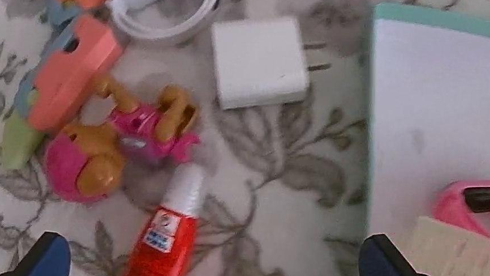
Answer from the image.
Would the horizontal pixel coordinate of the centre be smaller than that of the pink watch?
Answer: yes
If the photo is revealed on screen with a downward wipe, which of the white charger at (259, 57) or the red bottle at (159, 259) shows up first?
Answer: the white charger
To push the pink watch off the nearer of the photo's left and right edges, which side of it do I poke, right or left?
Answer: left
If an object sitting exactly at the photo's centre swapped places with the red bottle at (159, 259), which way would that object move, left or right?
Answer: left
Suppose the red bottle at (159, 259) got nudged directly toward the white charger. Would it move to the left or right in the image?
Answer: right
